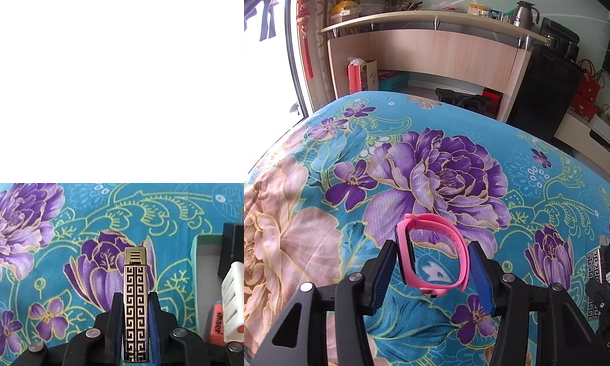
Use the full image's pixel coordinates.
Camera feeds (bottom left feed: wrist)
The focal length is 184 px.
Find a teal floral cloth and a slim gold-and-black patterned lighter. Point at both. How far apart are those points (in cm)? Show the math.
Teal floral cloth: at (74, 224), depth ≈ 20.9 cm
Slim gold-and-black patterned lighter: at (136, 278), depth ≈ 12.0 cm
Difference in the image plane ≈ 8.7 cm
Depth difference = 20.9 - 12.0 = 8.9 cm
Total distance = √(difference in the image plane² + depth difference²) = √(8.7² + 8.9²) = 12.4 cm
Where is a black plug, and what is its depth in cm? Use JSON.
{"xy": [243, 249], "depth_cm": 12.9}
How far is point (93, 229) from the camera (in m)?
0.204
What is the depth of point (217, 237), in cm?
15.6
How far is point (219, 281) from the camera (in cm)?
15.8
